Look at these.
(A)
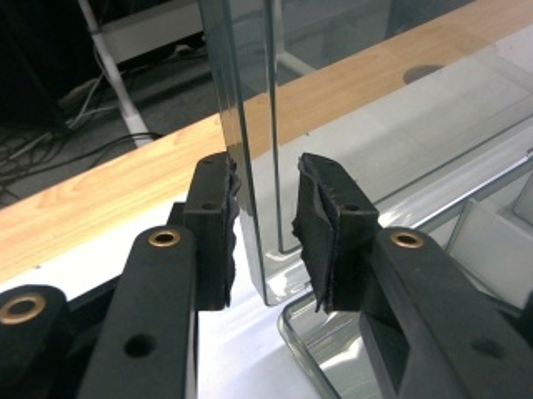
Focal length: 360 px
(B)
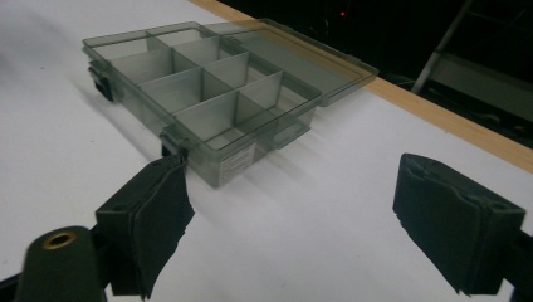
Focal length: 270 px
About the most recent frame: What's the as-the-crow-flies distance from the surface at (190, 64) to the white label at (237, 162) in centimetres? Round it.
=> roughly 12 cm
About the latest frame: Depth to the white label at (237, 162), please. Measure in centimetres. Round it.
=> Looks like 20 cm.
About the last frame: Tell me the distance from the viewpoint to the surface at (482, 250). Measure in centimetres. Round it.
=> About 6 cm from the camera.
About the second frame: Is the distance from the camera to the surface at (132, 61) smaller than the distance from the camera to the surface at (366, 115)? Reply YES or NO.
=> YES
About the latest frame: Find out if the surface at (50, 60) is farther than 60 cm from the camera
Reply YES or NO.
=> NO
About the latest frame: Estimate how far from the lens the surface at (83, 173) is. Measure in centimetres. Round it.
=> The depth is 20 cm.
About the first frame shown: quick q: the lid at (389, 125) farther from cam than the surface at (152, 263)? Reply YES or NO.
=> YES
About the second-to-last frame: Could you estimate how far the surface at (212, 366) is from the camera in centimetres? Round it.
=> About 16 cm.
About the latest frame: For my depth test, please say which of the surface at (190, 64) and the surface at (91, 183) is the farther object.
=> The surface at (190, 64) is deeper.
